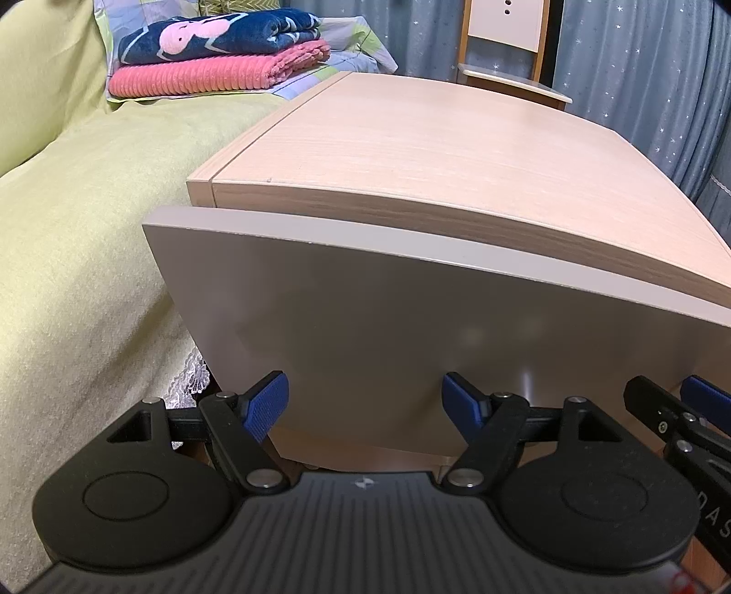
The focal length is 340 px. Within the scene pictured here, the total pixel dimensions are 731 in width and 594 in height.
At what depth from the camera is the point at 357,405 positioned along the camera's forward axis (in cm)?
17.5

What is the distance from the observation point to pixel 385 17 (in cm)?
114.4

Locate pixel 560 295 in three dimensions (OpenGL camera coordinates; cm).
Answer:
(6.7, 0.2, -11.0)

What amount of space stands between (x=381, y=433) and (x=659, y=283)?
187 mm

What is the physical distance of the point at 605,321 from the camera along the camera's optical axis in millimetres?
113

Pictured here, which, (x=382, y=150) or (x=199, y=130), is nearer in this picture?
(x=382, y=150)

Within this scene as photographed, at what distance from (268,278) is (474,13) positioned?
1.54 metres

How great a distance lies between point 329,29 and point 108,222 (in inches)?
52.22

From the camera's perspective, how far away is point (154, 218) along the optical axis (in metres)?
0.12

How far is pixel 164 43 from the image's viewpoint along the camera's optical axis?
52.1 cm

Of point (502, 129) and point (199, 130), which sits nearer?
point (502, 129)

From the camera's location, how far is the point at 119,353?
279 millimetres

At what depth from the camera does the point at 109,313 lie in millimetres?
258

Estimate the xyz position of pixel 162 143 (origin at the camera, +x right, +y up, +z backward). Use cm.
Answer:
(-27.7, 21.0, -36.4)

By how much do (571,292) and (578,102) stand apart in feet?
5.61

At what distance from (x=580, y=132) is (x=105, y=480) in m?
0.43

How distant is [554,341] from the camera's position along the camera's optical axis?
4.89 inches

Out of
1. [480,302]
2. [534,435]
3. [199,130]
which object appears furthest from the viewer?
[199,130]

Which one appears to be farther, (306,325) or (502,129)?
(502,129)

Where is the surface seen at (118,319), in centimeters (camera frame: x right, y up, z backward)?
(-24.5, -1.8, -27.1)

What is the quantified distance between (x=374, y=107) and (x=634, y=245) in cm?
21.5

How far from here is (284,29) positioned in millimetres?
587

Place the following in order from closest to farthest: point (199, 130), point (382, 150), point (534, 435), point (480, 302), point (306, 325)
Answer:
point (534, 435) < point (480, 302) < point (306, 325) < point (382, 150) < point (199, 130)
